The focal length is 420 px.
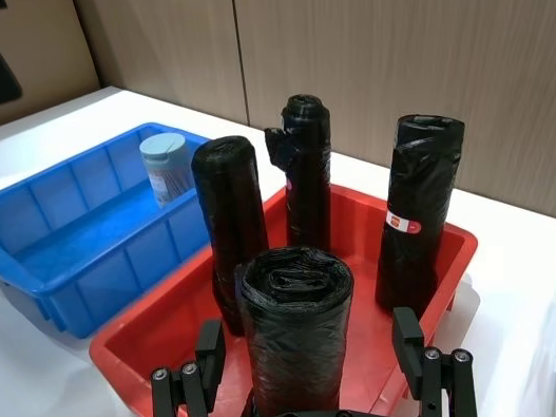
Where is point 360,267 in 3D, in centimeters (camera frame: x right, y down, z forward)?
(7.9, 5.6, 39.6)

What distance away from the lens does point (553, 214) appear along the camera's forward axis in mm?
442

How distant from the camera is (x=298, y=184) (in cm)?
35.1

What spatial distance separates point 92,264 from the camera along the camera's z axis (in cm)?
33.2

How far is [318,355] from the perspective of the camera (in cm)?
17.7

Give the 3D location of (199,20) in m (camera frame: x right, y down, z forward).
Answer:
(-0.117, -0.281, 0.617)

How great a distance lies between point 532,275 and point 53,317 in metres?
0.42

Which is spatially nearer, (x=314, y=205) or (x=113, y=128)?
(x=314, y=205)

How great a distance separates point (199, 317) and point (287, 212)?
4.69 inches

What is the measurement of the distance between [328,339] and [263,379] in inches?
1.80

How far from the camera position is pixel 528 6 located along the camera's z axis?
0.36 metres

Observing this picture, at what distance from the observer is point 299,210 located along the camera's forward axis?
367 mm

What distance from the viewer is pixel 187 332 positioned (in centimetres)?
33.0

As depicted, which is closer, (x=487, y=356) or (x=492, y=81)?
(x=487, y=356)

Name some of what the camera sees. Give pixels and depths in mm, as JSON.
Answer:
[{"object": "bright blue slotted plastic crate", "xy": [62, 222], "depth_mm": 477}, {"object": "red-white label", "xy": [405, 222], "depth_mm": 301}]

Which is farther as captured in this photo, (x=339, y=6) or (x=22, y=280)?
(x=339, y=6)

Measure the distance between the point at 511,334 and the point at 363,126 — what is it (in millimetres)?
305

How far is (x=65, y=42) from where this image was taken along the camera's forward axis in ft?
2.55
